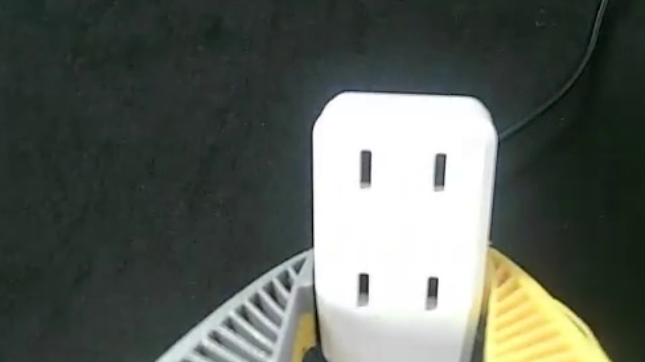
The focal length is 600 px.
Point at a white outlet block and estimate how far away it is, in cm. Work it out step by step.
Location: (406, 219)
Endpoints: (314, 238), (488, 244)
Span in the image = sqrt((488 - 314)^2 + (244 - 238)^2) = 174 px
Real span ≈ 3.2 cm
Distance from the camera = focal length * real span / span in the image = 600 * 3.2 / 174 = 11.0 cm
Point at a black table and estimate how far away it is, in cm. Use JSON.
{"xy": [136, 35], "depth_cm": 26.0}
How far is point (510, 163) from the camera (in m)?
0.211
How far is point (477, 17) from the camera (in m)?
0.228
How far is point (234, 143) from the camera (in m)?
0.236
